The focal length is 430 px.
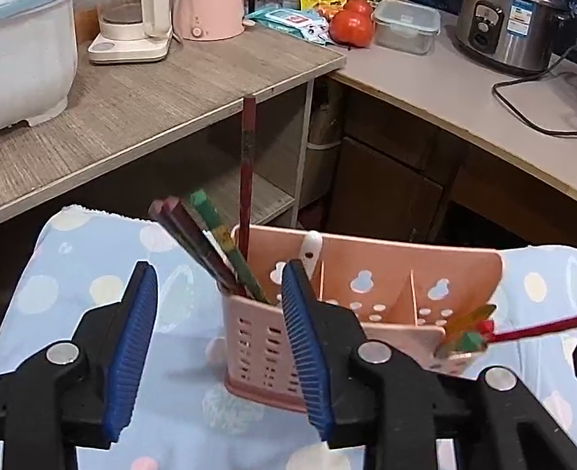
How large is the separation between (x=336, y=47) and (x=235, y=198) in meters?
0.396

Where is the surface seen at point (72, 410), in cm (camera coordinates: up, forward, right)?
(-3.4, 6.7, -3.7)

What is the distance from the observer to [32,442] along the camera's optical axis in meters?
0.054

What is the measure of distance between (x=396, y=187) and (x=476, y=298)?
674 mm

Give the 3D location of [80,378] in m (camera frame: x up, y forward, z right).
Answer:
(-0.029, 0.074, -0.039)

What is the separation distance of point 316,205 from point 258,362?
85.8 cm

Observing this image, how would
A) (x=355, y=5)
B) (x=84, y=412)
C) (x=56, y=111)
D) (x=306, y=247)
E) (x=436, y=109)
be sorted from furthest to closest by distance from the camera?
1. (x=355, y=5)
2. (x=436, y=109)
3. (x=56, y=111)
4. (x=306, y=247)
5. (x=84, y=412)

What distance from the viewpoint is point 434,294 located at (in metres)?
0.315

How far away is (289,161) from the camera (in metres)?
0.924

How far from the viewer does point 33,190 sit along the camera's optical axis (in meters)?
0.409

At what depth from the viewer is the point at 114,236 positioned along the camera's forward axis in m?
0.431

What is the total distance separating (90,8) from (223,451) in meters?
0.786

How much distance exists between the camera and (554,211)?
2.186 ft

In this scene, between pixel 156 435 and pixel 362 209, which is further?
pixel 362 209

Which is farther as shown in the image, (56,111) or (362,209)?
(362,209)

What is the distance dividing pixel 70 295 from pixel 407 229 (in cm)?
79.1

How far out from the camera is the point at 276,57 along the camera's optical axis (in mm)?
700

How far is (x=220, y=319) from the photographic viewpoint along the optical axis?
397 millimetres

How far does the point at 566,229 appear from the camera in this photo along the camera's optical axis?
0.665 metres

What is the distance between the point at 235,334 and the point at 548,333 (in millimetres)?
200

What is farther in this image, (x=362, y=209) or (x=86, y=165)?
(x=362, y=209)

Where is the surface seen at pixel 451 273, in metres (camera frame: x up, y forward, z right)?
(-0.031, 0.297, 0.119)

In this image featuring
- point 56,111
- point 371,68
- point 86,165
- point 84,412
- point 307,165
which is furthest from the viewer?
point 307,165
